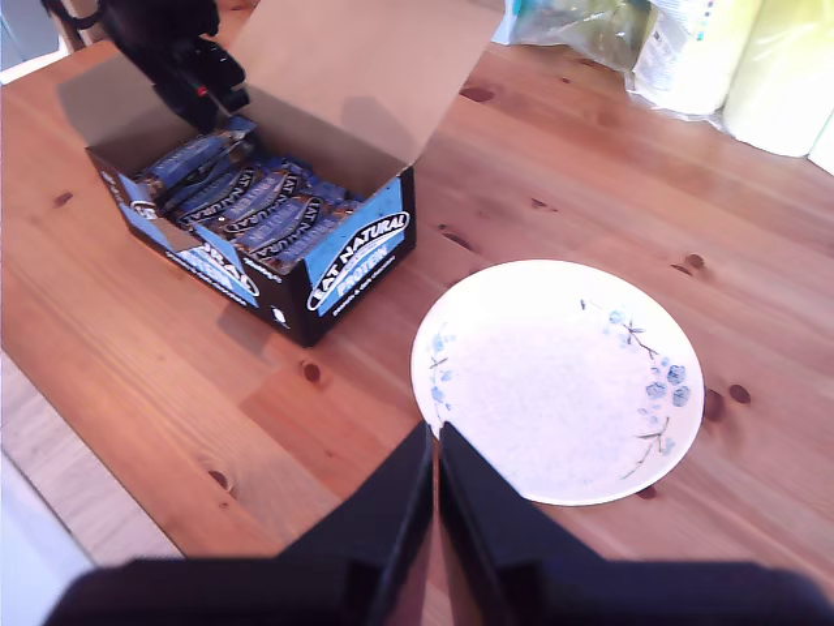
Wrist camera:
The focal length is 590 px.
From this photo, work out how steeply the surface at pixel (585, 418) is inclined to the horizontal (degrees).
about 1°

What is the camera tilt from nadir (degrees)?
about 38°

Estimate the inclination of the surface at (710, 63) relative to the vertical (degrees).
about 8°

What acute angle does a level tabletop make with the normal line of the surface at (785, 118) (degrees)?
about 1°

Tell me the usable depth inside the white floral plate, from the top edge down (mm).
about 29 millimeters

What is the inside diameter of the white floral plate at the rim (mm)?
about 177 millimeters

